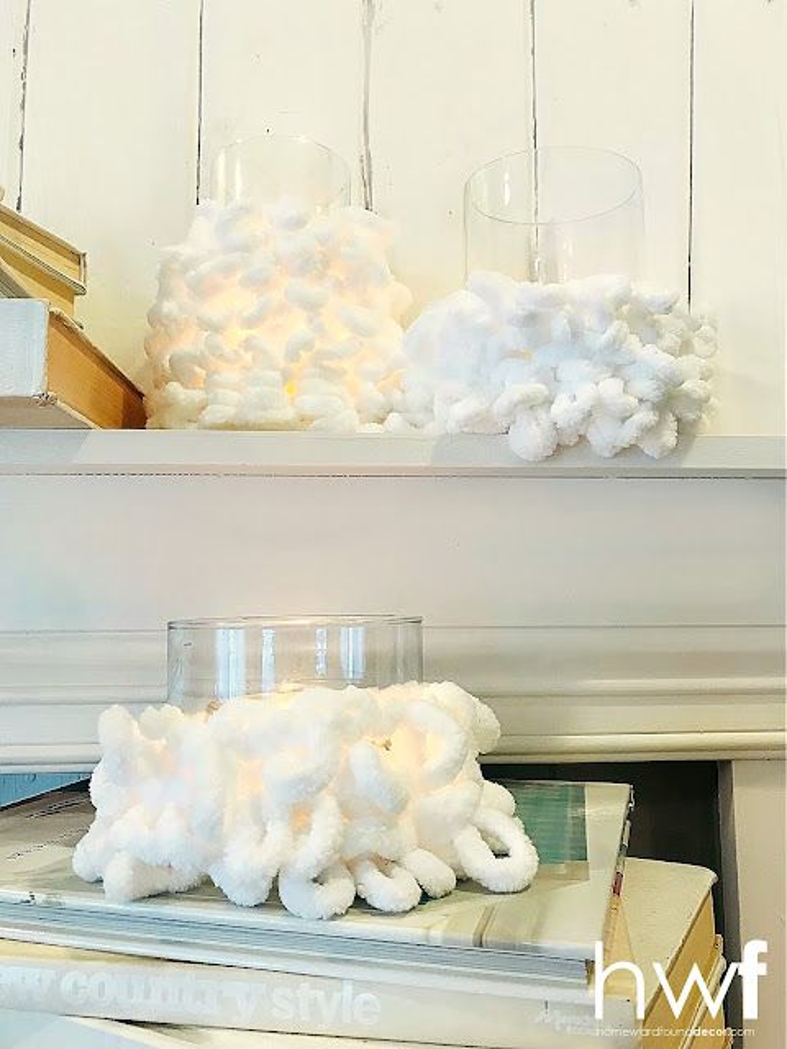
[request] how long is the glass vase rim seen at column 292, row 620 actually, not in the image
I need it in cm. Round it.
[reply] 12 centimeters.
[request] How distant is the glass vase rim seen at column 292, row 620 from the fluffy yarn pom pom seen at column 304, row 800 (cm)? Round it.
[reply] That's roughly 12 centimeters.
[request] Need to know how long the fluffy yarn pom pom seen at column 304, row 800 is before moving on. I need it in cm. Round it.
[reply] It comes to about 18 centimeters.
